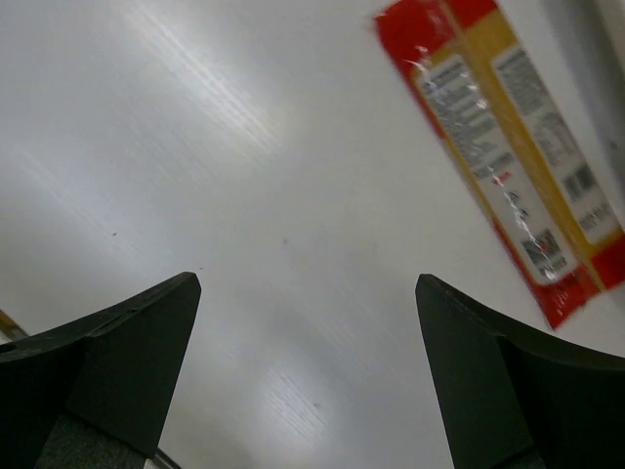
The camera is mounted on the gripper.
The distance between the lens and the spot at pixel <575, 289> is 30.2 cm.
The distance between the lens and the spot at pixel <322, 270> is 30.9 cm.
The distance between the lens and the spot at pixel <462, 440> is 10.2 cm.
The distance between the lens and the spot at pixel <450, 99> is 28.1 cm.
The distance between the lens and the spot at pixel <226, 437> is 31.8 cm.
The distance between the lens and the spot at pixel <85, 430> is 7.9 cm.
